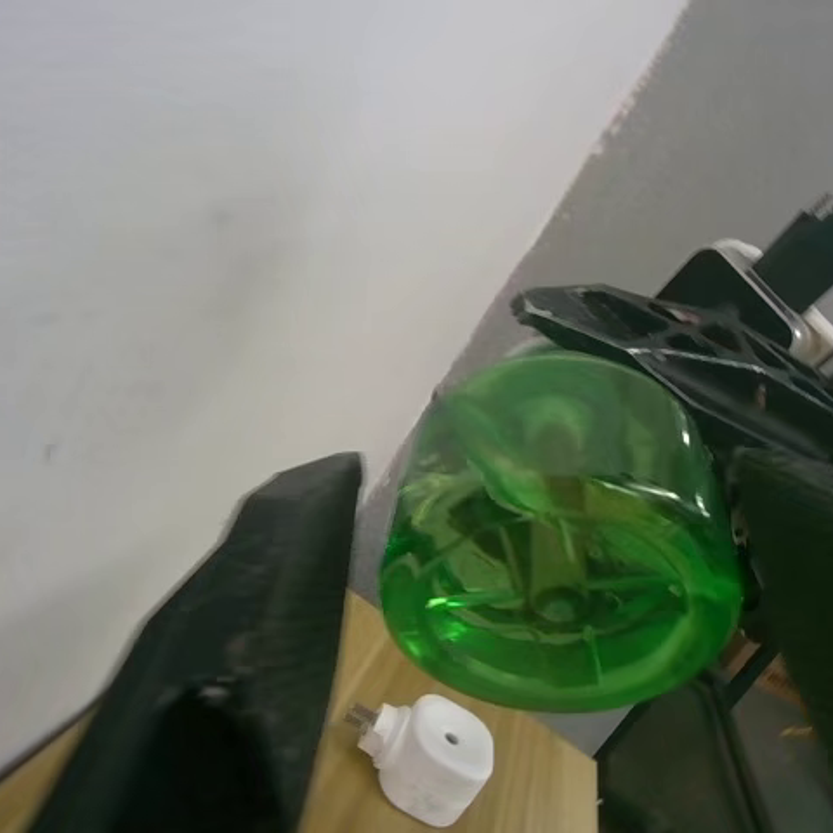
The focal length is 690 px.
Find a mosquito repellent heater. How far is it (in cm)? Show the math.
Location: (434, 757)
Endpoints: (378, 778), (481, 725)
Span in pixels = √((481 - 378)² + (778 - 725)²) = 116 px
True span ≈ 6.6 cm
Distance from the camera = focal length × true span / span in pixels = 690 × 6.6 / 116 = 39.3 cm
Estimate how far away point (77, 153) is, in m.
0.14
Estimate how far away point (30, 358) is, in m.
0.16
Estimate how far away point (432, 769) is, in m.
0.36
